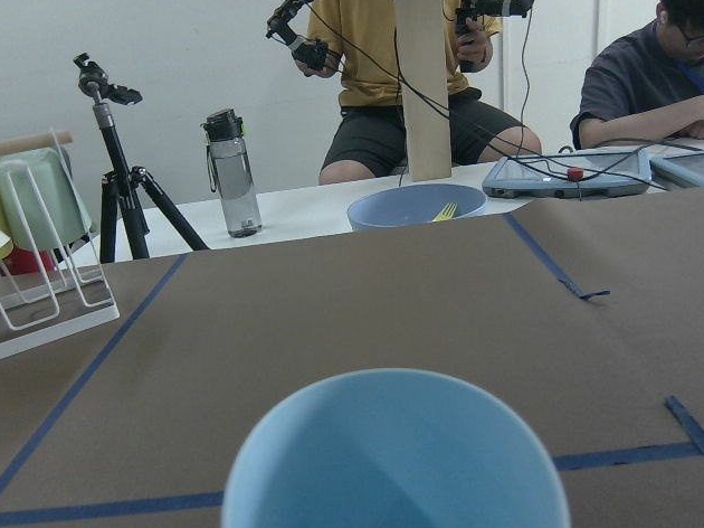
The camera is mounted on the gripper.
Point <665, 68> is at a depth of 51.5 inches.
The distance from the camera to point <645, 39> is 52.3 inches.
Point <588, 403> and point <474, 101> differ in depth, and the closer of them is point <588, 403>.
